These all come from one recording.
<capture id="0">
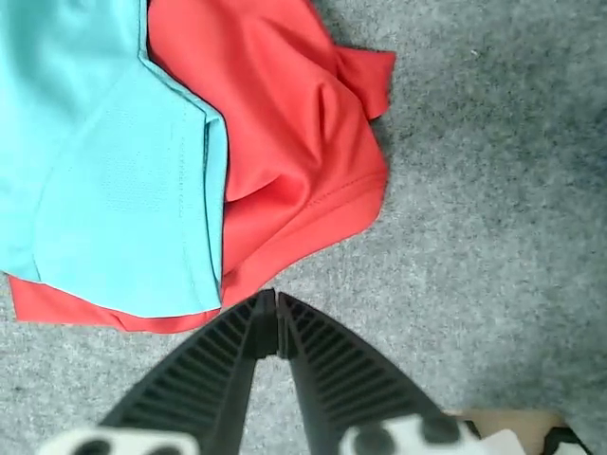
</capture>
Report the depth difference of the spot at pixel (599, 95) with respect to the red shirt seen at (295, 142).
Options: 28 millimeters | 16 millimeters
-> 28 millimeters
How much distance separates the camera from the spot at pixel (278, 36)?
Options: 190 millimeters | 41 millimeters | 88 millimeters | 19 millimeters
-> 190 millimeters
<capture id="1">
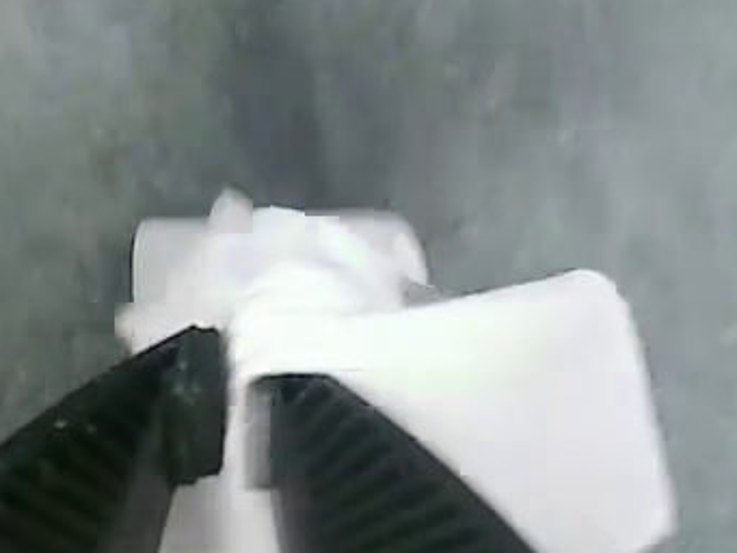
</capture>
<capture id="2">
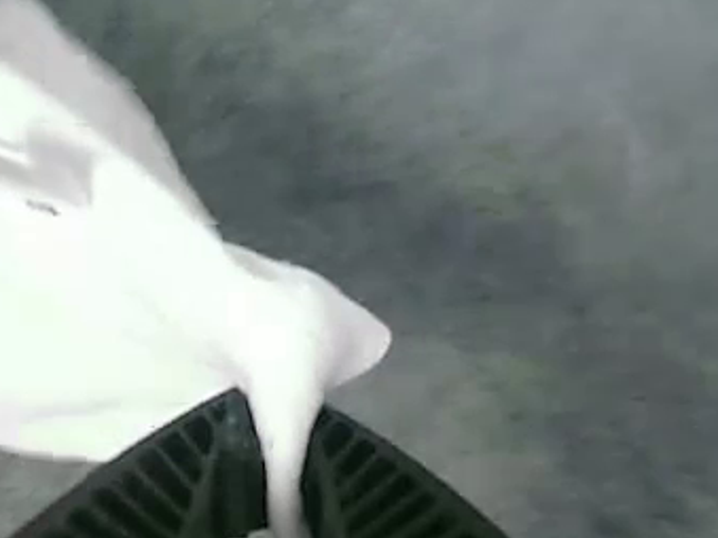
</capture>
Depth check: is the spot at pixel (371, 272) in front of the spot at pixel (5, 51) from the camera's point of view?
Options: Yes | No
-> No
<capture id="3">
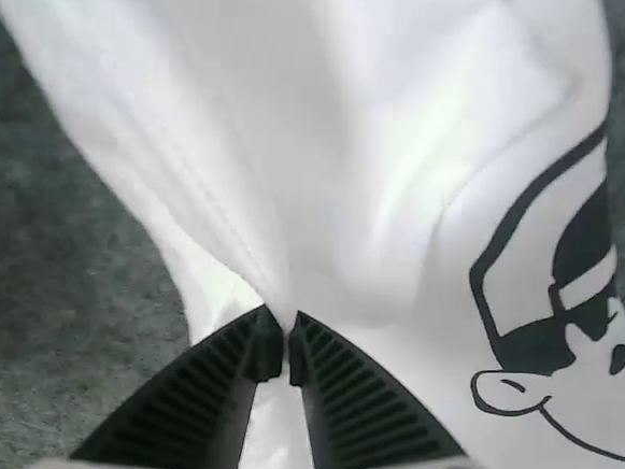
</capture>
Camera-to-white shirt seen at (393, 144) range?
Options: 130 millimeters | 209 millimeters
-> 130 millimeters
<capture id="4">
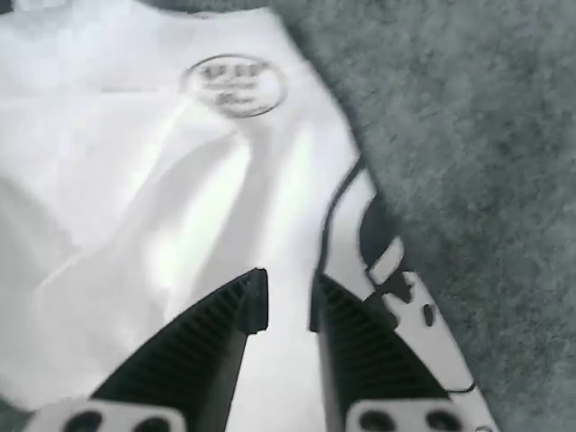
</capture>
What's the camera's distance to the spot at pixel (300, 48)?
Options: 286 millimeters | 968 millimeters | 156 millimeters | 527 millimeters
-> 156 millimeters
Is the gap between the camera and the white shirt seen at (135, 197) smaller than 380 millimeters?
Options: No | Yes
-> Yes
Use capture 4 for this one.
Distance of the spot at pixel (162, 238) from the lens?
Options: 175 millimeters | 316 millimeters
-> 175 millimeters
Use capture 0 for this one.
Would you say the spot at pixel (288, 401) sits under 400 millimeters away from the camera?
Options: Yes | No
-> Yes
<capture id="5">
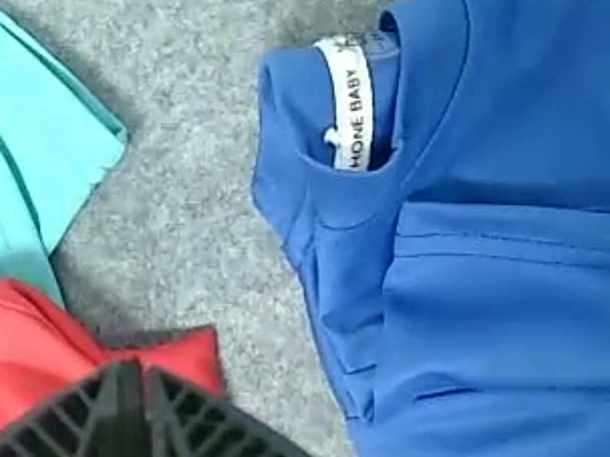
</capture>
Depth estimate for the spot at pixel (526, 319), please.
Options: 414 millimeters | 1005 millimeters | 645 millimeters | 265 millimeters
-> 265 millimeters
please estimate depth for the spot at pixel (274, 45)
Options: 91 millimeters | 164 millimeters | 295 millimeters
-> 295 millimeters
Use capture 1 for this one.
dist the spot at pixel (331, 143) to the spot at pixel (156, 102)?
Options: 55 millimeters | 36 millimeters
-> 55 millimeters
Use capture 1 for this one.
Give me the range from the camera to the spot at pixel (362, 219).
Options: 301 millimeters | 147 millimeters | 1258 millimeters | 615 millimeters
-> 301 millimeters
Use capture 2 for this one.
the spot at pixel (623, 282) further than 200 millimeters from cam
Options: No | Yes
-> Yes
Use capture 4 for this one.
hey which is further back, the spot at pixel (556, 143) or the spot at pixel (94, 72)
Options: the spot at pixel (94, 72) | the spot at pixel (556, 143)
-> the spot at pixel (556, 143)
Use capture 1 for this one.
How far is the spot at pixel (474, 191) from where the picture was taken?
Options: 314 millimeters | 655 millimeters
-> 314 millimeters
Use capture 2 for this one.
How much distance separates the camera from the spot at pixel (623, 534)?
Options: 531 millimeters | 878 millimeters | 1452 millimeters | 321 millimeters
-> 321 millimeters
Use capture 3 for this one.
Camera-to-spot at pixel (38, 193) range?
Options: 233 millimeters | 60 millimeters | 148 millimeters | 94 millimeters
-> 148 millimeters
